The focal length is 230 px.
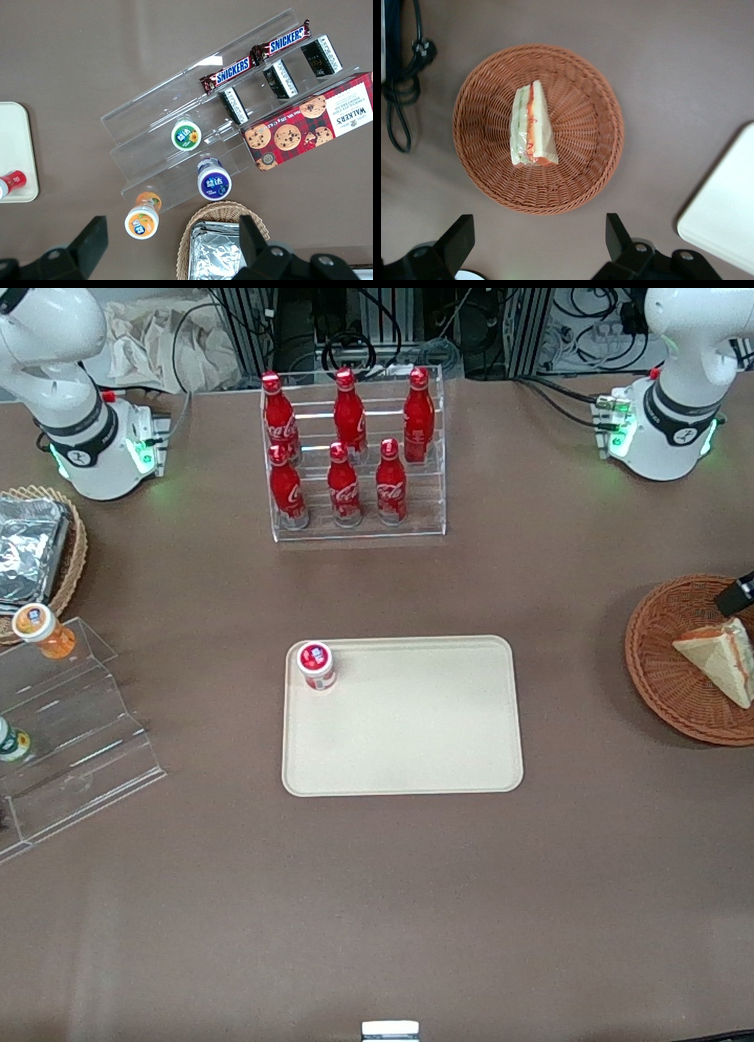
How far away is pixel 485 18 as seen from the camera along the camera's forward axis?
0.396m

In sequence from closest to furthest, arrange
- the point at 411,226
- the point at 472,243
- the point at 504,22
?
the point at 472,243
the point at 504,22
the point at 411,226

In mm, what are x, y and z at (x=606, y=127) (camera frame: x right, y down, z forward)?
(64, -28, 386)

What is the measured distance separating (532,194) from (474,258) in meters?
0.236

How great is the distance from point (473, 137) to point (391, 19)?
0.226 meters

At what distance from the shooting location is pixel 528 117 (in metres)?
0.341

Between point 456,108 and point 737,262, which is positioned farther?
point 737,262

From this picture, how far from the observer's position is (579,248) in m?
0.486

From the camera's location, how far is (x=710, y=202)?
43.2 cm

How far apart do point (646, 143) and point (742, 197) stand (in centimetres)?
21.0

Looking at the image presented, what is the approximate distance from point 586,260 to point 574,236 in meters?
0.064

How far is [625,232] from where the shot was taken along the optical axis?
4.91 inches

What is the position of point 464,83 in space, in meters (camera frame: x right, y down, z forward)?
(-0.172, -0.098, 0.370)

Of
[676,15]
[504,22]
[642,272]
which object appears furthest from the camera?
[504,22]

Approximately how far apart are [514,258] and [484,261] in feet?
0.241

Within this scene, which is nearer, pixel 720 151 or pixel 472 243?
pixel 472 243

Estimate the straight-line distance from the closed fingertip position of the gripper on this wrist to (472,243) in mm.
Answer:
55

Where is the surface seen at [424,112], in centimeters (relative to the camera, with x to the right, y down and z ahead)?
(-28.7, -6.1, 44.5)

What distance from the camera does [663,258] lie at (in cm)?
10.6

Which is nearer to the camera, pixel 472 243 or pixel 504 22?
pixel 472 243

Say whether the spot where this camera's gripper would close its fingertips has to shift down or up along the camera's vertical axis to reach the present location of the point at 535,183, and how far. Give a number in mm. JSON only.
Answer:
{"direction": "down", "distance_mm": 29}

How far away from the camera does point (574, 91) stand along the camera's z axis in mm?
398

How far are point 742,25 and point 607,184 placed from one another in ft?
1.145

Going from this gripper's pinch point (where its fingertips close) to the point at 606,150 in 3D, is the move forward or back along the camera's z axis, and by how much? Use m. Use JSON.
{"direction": "forward", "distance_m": 0.225}

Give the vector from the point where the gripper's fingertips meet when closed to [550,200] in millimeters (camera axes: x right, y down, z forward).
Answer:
(-22, 55, 258)

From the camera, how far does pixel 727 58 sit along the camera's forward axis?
0.376 metres

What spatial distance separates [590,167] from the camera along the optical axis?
0.420 m
